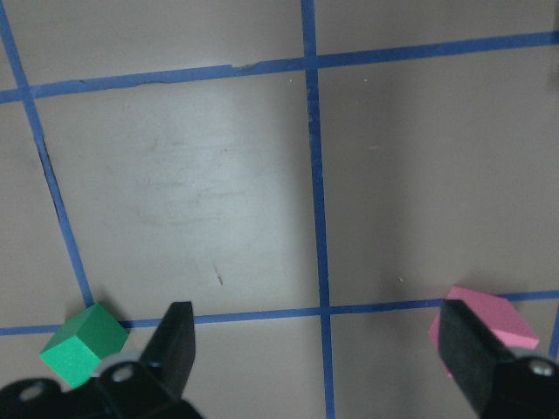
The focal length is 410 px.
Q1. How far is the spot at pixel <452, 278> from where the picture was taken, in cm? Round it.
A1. It's 40 centimeters away.

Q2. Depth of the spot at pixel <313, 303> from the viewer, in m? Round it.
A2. Maybe 0.41 meters.

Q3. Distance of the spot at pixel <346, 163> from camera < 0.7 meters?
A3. yes

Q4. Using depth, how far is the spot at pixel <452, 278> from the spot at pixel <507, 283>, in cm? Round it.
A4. Straight line: 5 centimeters.

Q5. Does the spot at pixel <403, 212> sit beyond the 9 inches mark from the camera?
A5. yes

